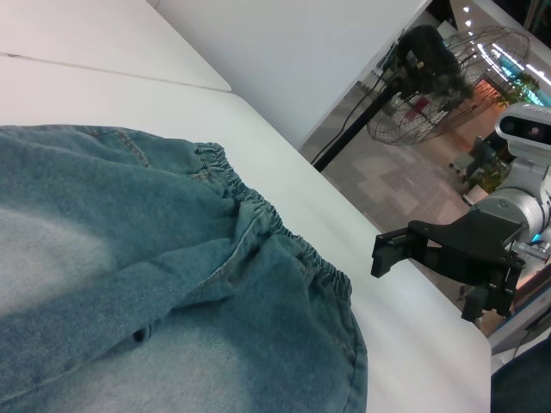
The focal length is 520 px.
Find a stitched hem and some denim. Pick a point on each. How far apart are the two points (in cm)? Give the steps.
Stitched hem: at (211, 154), depth ≈ 53.9 cm
Denim: at (159, 292), depth ≈ 30.9 cm
Offset in the image plane ≈ 10.5 cm
Depth offset = 53.9 - 30.9 = 23.0 cm
Total distance = √(offset in the image plane² + depth offset²) = √(10.5² + 23.0²) = 25.3 cm
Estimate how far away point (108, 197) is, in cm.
39.1
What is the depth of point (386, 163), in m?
4.421
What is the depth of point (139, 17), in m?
0.851
